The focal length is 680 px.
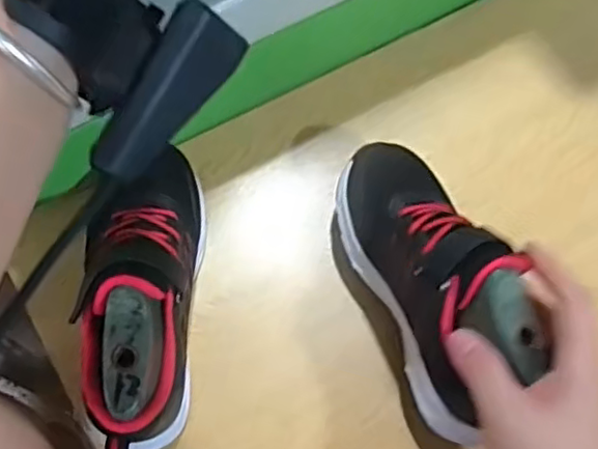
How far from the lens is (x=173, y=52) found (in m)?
0.245

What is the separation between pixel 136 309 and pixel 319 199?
19.6cm

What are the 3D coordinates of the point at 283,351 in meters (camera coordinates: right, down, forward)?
(-0.012, 0.092, 0.481)

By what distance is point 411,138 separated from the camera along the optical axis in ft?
1.843

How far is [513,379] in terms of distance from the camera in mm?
379

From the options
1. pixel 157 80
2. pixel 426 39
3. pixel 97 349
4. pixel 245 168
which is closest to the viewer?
pixel 157 80

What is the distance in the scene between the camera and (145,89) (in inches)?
9.60

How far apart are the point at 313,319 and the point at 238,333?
0.055 m

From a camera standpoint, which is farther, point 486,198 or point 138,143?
point 486,198

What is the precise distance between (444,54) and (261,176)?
19.0 cm

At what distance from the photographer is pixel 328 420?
1.525ft

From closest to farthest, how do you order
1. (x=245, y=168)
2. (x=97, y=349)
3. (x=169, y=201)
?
(x=97, y=349) → (x=169, y=201) → (x=245, y=168)

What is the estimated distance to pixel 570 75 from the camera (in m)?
0.586

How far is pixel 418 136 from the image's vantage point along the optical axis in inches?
22.15

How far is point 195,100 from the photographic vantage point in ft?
0.839

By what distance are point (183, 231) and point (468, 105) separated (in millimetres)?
270

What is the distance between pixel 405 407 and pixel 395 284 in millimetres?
90

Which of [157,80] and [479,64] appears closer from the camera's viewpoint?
[157,80]

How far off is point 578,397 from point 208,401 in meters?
0.236

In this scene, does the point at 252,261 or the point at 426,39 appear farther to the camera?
the point at 426,39

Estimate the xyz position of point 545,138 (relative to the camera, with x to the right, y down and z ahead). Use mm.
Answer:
(197, -67, 566)

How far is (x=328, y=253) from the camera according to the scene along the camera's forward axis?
0.511m

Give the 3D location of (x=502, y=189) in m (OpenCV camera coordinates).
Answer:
(0.161, -0.026, 0.555)
